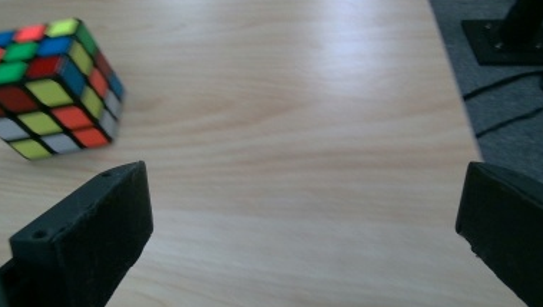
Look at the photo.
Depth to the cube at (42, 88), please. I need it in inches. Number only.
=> 6.4
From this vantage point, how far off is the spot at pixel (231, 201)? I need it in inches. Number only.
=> 6.5
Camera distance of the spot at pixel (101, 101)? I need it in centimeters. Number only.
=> 19.4
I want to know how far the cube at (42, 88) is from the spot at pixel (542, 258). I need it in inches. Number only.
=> 8.2
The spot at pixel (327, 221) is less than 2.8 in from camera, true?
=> no
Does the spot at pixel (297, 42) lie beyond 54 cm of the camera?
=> no
